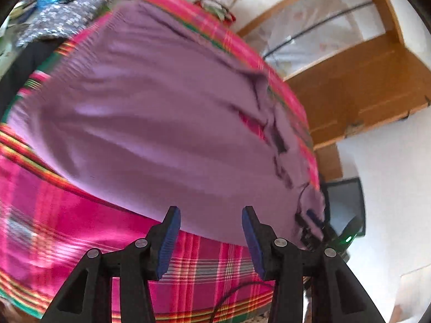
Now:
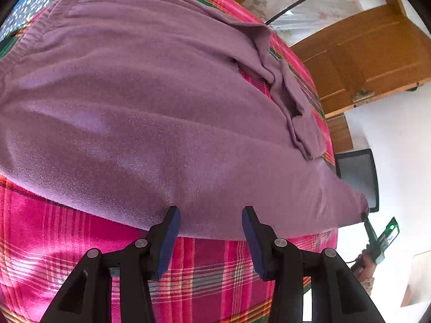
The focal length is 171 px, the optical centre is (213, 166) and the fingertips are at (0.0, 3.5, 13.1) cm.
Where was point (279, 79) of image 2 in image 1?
[271, 121]
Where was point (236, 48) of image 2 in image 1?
[238, 96]
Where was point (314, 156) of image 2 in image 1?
[295, 186]
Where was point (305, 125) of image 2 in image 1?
[289, 160]
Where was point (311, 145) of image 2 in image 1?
[293, 176]
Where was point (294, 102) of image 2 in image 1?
[282, 140]
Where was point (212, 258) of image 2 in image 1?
[210, 254]
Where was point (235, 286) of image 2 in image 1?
[225, 280]
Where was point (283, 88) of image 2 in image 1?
[274, 128]
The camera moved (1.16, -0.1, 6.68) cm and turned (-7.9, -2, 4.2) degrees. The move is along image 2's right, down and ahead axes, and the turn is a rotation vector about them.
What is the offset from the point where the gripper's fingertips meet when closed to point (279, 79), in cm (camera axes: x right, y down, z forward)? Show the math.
Match in image 1: (271, 121)
Lens distortion: too large to triangulate
Depth ~ 24.3 cm
Right of the camera ~ 11.0 cm
Down from the camera ~ -14.5 cm
From the fingertips = (right, down, depth) - fingertips = (11.0, -14.5, 24.3) - (0.0, 3.5, 13.1) = (11.0, -18.0, 11.2) cm
Between the fingers? no
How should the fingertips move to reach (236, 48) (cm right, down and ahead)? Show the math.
Match in image 1: (238, 96)
Lens distortion: too large to triangulate
Depth ~ 20.8 cm
Right of the camera ~ 3.5 cm
Down from the camera ~ -17.6 cm
From the fingertips = (right, down, depth) - fingertips = (3.5, -17.6, 20.8) - (0.0, 3.5, 13.1) = (3.5, -21.1, 7.7) cm
Between the fingers? no
